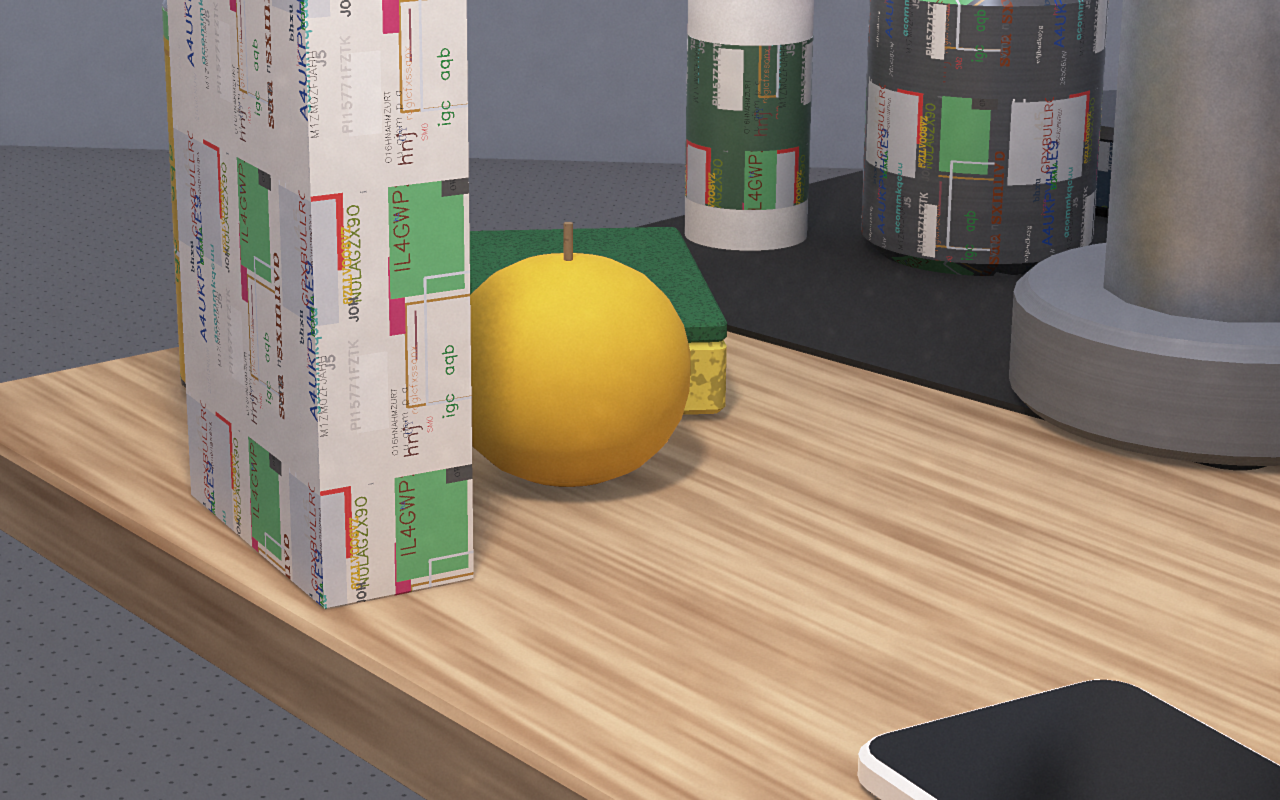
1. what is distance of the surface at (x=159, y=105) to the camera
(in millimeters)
4107
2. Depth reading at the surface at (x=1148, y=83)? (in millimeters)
725
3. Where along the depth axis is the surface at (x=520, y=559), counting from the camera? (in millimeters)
654
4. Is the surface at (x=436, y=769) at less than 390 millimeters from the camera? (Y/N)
N
